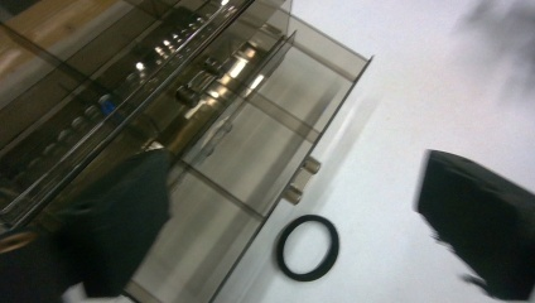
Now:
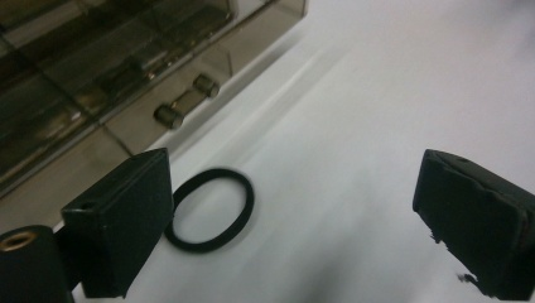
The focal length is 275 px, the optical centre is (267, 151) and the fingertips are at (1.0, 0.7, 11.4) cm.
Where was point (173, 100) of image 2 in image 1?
[289, 181]
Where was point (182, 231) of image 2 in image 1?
[291, 264]
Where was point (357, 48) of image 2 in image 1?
[387, 97]
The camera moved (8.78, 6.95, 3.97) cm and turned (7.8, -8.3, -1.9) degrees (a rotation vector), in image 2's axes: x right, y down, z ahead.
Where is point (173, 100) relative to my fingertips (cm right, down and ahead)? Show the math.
Same point in image 1: (289, 181)
Lens distortion: small
Corrected for the turn = (289, 181) rotated by (-7.8, 8.3, 1.9) degrees = (329, 222)
Parallax in x = 329 - 173 = 156 px
Pixels from centre = 329 - 267 = 62 px
Depth = (focal length · move right - pixels from centre · move ahead) / parallax = (275 · 8.78 - 62 · 3.97) / 156 = (2414.5 - 246.14) / 156 = 2168.36 / 156 = 13.9 cm
Right of the camera = (x - centre x) · depth / focal length = (173 - 267) · 13.9 / 275 = -4.8 cm
Down from the camera = (y - centre y) · depth / focal length = (100 - 151) · 13.9 / 275 = -2.6 cm
From the fingertips = (right, down, depth) - fingertips = (-4.8, -2.6, 13.9) - (1.0, 0.7, 11.4) = (-5.8, -3.3, 2.5) cm
Is that point where the fingertips would close? no
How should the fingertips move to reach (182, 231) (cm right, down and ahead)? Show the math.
Same point in image 1: (291, 264)
Lens distortion: small
Corrected for the turn = (291, 264) rotated by (-7.8, 8.3, 1.9) degrees = (330, 316)
Parallax in x = 330 - 182 = 148 px
Pixels from centre = 330 - 267 = 63 px
Depth = (focal length · move right - pixels from centre · move ahead) / parallax = (275 · 8.78 - 63 · 3.97) / 148 = (2414.5 - 250.11) / 148 = 2164.39 / 148 = 14.6 cm
Right of the camera = (x - centre x) · depth / focal length = (182 - 267) · 14.6 / 275 = -4.5 cm
Down from the camera = (y - centre y) · depth / focal length = (231 - 151) · 14.6 / 275 = 4.2 cm
From the fingertips = (right, down, depth) - fingertips = (-4.5, 4.2, 14.6) - (1.0, 0.7, 11.4) = (-5.5, 3.5, 3.2) cm
Is that point where the fingertips would close? no
